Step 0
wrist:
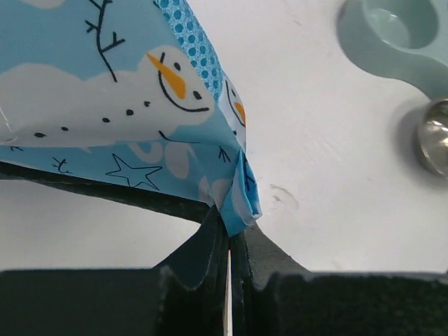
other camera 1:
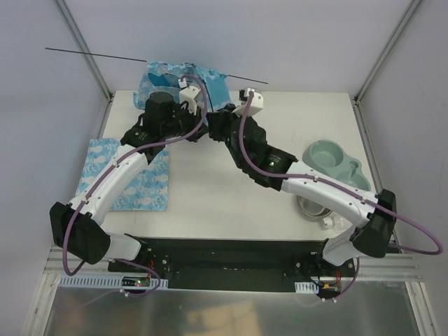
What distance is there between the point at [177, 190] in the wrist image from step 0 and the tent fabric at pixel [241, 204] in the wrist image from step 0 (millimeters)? 40
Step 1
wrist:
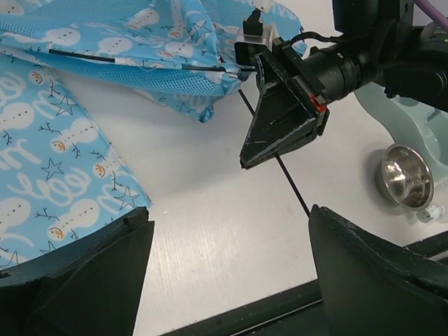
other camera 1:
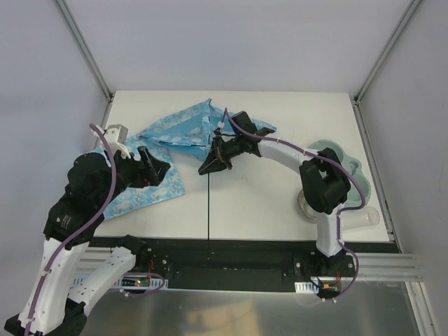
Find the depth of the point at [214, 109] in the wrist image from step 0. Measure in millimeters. 103
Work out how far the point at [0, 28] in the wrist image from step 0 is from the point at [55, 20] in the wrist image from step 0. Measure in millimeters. 17
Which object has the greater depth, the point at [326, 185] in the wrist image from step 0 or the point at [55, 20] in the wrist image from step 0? point at [326, 185] in the wrist image from step 0
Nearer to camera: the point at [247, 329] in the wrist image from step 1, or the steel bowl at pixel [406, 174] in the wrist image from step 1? point at [247, 329] in the wrist image from step 1
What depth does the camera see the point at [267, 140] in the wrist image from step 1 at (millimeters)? 322
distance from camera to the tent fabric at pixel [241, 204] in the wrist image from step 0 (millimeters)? 111
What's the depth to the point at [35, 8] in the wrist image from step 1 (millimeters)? 465
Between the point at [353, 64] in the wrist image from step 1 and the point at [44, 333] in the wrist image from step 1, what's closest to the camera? point at [44, 333] in the wrist image from step 1
